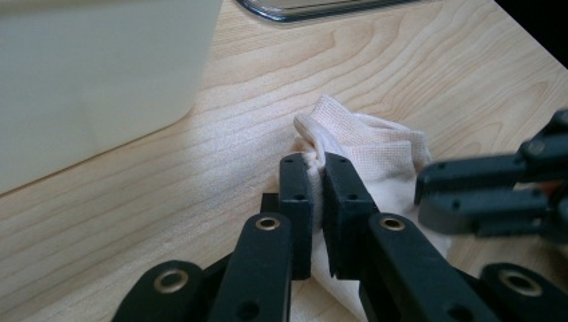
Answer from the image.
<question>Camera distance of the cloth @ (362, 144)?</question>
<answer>about 15.7 cm</answer>
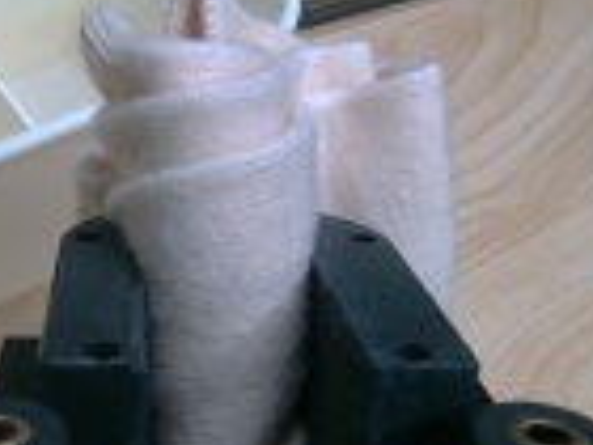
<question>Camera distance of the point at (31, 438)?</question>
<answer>about 6.6 cm</answer>
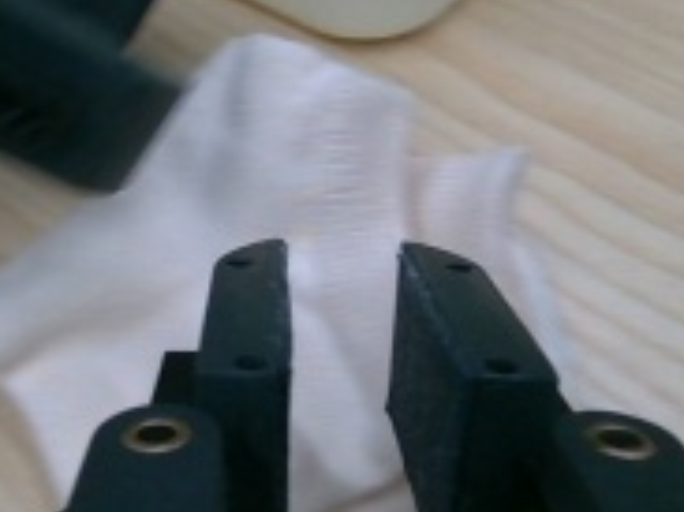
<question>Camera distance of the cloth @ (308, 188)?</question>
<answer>about 14.5 cm</answer>
